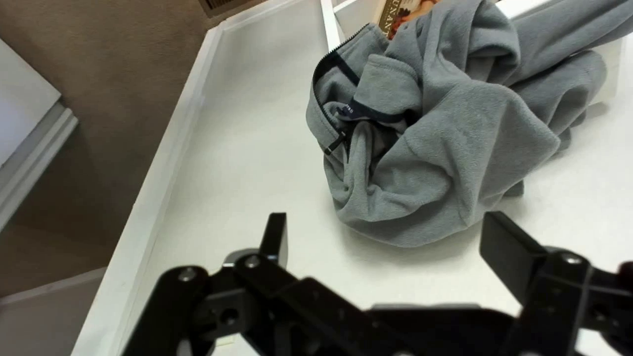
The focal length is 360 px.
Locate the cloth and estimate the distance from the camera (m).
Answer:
[445, 143], 0.345 m

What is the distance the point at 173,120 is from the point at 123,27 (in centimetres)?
65.9

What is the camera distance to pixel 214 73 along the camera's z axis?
113.3cm

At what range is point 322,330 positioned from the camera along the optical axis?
0.08 m

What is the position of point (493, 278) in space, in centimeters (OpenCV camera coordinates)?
(19.8, 11.1, 41.1)

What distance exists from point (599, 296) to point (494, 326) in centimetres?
4.7

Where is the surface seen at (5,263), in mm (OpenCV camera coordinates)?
(-1885, 505, 2188)

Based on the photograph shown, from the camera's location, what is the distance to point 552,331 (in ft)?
0.25

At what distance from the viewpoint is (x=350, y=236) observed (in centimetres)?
52.9

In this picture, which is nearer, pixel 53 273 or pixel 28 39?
pixel 28 39

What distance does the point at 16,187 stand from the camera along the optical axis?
4.824 ft

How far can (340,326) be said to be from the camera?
8.1 centimetres

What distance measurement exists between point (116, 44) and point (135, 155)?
583 millimetres

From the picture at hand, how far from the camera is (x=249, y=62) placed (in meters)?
1.08

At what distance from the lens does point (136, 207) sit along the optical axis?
0.79 meters

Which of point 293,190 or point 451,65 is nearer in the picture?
point 451,65

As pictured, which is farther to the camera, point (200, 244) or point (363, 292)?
point (200, 244)

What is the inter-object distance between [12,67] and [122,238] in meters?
1.17
